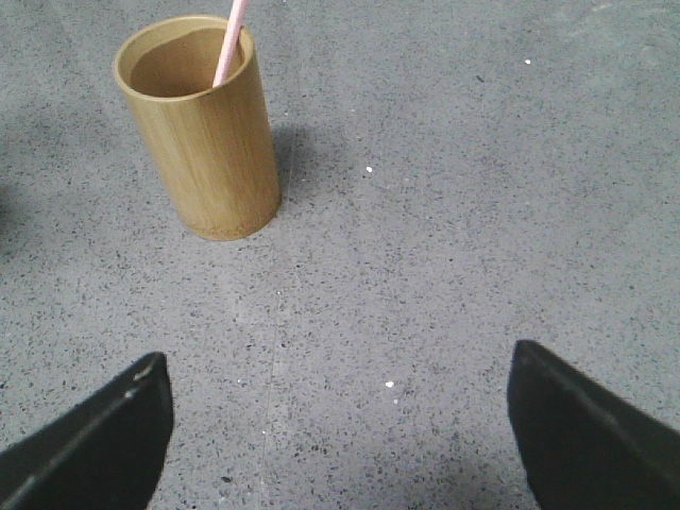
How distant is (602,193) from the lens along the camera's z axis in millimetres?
401

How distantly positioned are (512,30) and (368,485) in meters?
0.457

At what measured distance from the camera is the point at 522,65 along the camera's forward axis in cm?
49.9

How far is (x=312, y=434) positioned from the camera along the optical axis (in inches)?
11.84

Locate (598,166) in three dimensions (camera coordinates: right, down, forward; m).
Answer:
(0.208, -0.061, 0.419)

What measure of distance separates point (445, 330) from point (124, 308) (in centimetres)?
21.3

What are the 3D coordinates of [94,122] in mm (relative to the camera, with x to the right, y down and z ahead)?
(-215, -106, 468)

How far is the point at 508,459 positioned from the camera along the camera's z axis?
0.950 feet

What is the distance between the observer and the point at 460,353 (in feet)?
1.075

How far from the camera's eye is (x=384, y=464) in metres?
0.290

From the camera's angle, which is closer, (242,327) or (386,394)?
(386,394)

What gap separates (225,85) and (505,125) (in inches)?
10.39

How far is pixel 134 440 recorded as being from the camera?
0.096 metres

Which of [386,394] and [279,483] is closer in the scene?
[279,483]

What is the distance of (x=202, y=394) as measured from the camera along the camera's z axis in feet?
1.039

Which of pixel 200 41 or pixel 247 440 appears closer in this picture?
pixel 247 440

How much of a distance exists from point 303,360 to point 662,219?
280mm

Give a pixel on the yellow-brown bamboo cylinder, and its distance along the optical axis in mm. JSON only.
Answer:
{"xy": [203, 128], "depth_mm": 295}
